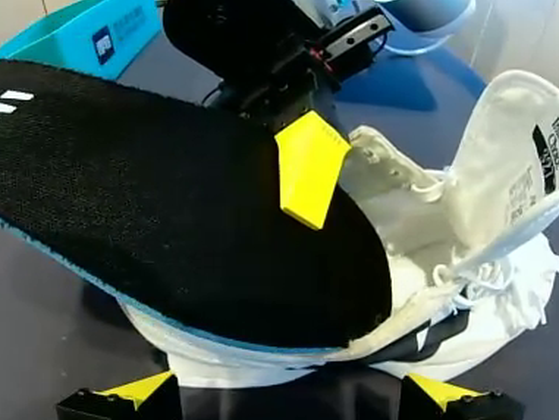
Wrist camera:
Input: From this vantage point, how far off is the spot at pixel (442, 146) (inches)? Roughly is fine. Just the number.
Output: 12
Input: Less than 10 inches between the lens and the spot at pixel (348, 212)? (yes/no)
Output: Yes
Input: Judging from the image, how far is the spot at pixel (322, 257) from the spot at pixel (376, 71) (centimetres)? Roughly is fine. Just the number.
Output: 41
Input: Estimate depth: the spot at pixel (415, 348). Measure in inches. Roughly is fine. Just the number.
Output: 5
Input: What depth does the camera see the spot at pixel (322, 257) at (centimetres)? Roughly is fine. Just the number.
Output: 11
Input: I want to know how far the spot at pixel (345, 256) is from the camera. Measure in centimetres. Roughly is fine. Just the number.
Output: 12
